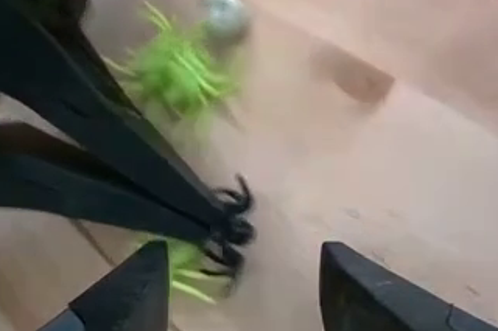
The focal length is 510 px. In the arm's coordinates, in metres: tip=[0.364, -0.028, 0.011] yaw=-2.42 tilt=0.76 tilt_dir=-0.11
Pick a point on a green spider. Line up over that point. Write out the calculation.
Green spider: at (173, 78)
Where the gripper would land: (291, 269)
Gap right in the picture ~ -0.032 m
Gap up in the picture ~ 0.053 m
Picture right, in the arm's axes = (cos(yaw), sin(yaw)) = (cos(-2.42), sin(-2.42)) = (-0.751, -0.661)
Picture up, in the arm's axes = (-sin(yaw), cos(yaw)) = (0.661, -0.751)
Move = gap right * picture right + gap up * picture up = -0.032 * (-0.751, -0.661) + 0.053 * (0.661, -0.751) = (0.059, -0.019) m
Target = tip + move = (0.364, -0.028) + (0.059, -0.019) = (0.423, -0.047) m
Distance to move = sqrt(0.059**2 + (-0.019)**2) = 0.062 m
Lined up before the move (within 0.02 m)? 0.062 >= 0.02, so no
